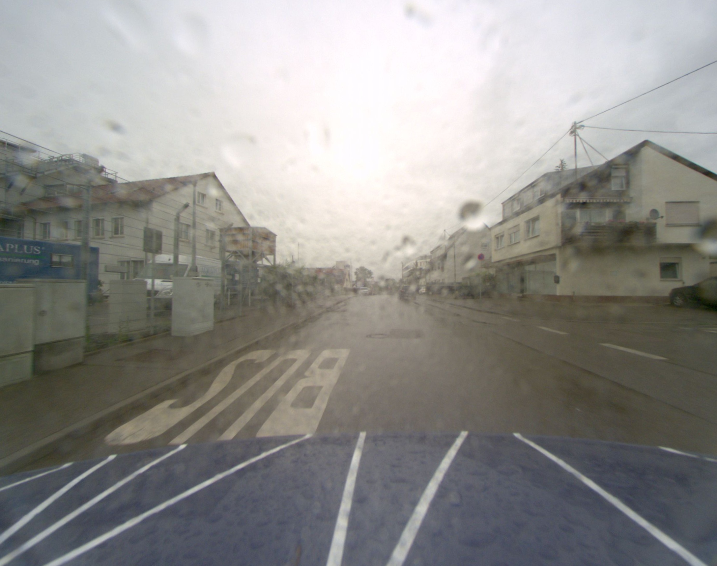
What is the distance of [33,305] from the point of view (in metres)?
4.49

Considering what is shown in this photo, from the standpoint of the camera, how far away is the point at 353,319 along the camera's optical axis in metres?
13.7

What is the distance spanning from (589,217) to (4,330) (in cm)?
2443

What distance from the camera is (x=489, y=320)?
13066mm

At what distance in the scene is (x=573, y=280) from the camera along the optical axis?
18125 mm

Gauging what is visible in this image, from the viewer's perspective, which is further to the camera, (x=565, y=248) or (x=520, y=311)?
(x=565, y=248)

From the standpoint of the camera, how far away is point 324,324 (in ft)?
39.3

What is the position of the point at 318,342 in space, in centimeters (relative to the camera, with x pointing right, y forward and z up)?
(-110, 830, -165)

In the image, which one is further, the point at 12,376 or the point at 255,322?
the point at 255,322

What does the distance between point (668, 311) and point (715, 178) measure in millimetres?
8677

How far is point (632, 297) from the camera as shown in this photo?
17.8m

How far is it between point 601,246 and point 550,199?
4.07 meters

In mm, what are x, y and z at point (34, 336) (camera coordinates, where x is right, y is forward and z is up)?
(-4776, 4517, -786)

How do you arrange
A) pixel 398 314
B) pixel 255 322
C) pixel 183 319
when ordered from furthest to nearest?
1. pixel 398 314
2. pixel 255 322
3. pixel 183 319

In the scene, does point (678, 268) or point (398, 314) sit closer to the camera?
point (398, 314)

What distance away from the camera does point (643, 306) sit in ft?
55.6

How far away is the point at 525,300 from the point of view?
71.1ft

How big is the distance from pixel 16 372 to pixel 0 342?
0.50m

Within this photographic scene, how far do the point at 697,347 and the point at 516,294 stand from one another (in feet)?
56.9

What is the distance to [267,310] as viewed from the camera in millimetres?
14948

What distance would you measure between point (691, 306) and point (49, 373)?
78.7 ft

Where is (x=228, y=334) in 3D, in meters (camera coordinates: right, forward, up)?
(-3.83, 8.91, -1.52)

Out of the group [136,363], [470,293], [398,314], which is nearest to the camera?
[136,363]
